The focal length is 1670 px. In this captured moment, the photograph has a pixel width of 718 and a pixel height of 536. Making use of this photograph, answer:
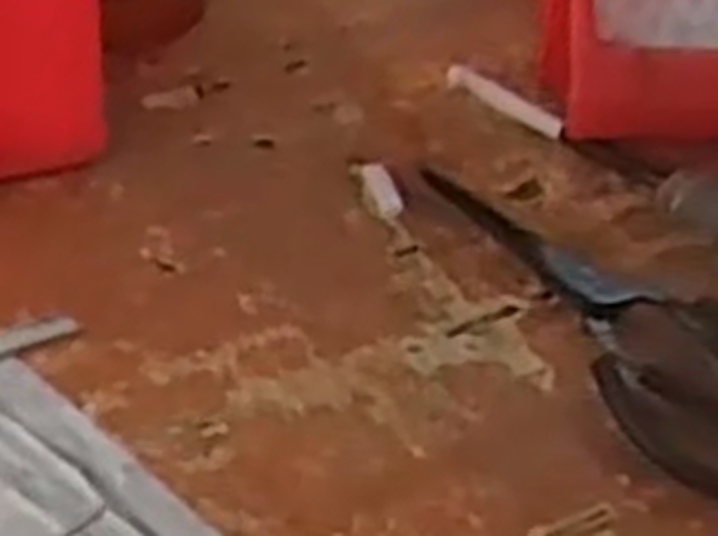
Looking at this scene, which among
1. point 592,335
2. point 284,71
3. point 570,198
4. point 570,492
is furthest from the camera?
point 284,71

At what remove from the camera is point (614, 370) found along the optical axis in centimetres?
65.6

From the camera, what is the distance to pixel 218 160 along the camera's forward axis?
76.5cm

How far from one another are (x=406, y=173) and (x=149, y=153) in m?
0.119

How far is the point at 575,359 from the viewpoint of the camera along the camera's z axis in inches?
26.06

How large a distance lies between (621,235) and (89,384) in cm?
24.5

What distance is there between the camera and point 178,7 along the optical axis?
878 mm

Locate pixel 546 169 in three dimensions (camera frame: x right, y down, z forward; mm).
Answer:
(87, -46, 775)

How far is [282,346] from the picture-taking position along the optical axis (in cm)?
66.8

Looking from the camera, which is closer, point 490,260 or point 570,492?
point 570,492

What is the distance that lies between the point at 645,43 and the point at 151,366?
27.4 cm

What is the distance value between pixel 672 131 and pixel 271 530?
29.3 cm

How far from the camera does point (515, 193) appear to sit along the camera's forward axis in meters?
0.757

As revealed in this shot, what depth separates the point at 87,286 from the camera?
0.695 metres

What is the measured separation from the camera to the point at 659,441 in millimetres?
639

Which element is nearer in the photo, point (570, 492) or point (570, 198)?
point (570, 492)

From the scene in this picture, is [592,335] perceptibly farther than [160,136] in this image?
No

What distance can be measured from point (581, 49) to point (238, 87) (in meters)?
0.174

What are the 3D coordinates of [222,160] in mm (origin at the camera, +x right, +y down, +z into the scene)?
(-63, -49, 765)

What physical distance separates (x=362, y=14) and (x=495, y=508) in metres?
0.357

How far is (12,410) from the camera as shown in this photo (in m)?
0.626

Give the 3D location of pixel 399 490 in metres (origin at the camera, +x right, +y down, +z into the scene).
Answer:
(0.015, 0.081, 0.608)

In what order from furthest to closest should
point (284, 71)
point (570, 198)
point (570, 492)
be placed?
point (284, 71), point (570, 198), point (570, 492)
